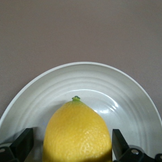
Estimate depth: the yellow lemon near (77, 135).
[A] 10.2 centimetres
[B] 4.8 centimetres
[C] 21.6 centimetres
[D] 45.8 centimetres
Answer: [A] 10.2 centimetres
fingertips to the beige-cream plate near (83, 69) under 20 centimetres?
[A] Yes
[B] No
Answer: [A] Yes
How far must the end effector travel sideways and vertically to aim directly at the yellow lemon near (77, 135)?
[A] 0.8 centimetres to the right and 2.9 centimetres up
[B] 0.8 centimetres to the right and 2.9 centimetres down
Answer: [A] 0.8 centimetres to the right and 2.9 centimetres up
